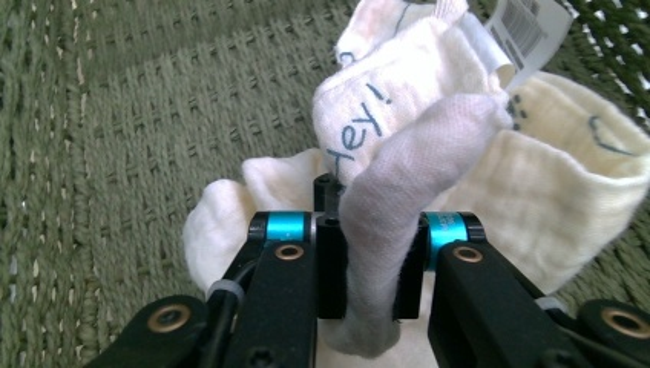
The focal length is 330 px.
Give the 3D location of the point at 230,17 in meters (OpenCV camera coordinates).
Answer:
(-0.050, -0.089, 0.178)

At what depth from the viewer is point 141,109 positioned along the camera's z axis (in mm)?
165

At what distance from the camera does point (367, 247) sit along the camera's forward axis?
0.250ft

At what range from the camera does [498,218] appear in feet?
0.392

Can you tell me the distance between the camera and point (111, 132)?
162mm

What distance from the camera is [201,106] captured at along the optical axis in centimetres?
16.3

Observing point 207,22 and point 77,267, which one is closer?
point 77,267

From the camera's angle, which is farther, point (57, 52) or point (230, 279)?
point (57, 52)

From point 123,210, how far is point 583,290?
199mm

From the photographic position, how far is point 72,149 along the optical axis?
0.519ft

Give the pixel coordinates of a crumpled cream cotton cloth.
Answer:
(537, 190)

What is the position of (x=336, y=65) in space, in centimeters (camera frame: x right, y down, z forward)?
(0.6, -5.9, 16.6)

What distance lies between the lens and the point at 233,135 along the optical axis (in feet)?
0.515

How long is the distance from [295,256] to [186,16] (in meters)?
0.169

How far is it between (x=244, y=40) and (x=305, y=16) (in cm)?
3.5

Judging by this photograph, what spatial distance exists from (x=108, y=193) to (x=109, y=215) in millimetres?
11

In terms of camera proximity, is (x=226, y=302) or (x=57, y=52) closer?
(x=226, y=302)

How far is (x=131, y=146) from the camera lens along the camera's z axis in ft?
0.522
